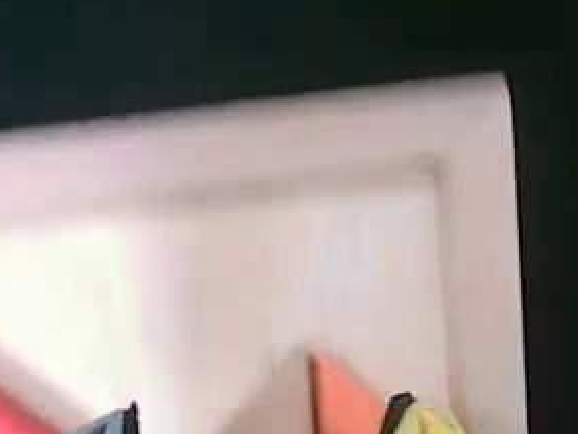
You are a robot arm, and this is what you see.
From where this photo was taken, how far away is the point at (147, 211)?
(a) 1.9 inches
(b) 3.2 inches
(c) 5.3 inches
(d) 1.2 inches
c
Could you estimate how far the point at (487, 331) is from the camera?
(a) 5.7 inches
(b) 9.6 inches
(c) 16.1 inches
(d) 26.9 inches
a
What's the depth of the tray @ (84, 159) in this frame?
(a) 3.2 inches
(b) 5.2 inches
b
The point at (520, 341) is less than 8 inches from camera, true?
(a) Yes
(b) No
a
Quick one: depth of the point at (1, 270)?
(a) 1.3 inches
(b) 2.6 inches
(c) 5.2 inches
c
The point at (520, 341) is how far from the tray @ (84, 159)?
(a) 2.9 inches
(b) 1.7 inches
a
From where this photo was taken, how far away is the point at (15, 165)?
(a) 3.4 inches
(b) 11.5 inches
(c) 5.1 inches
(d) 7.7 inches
c
